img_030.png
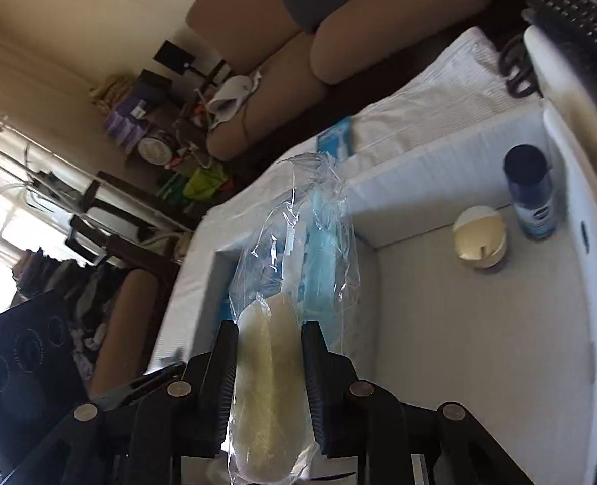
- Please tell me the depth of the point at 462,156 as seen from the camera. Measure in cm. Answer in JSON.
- {"estimate_cm": 18.4}
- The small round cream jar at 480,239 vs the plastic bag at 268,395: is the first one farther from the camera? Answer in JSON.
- {"estimate": true}
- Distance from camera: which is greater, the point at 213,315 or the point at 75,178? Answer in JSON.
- {"estimate": "point at 75,178"}
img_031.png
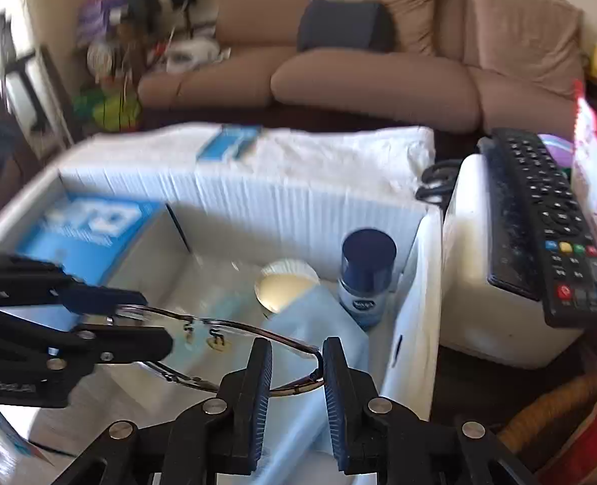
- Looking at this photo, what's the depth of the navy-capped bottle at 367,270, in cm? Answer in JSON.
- {"estimate_cm": 17.8}
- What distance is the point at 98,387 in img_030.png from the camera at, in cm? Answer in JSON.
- {"estimate_cm": 88.2}
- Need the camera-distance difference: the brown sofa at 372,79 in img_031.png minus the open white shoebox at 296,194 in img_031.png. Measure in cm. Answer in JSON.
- {"estimate_cm": 57.6}
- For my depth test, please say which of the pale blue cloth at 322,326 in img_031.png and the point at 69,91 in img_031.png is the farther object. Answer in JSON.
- {"estimate": "point at 69,91 in img_031.png"}
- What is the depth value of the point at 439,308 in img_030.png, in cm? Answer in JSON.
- {"estimate_cm": 23.7}
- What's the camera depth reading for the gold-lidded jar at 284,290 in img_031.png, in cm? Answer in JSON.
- {"estimate_cm": 22.6}
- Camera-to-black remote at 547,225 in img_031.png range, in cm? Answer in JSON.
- {"estimate_cm": 14.0}
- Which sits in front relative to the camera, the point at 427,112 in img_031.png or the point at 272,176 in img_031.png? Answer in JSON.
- {"estimate": "point at 272,176 in img_031.png"}
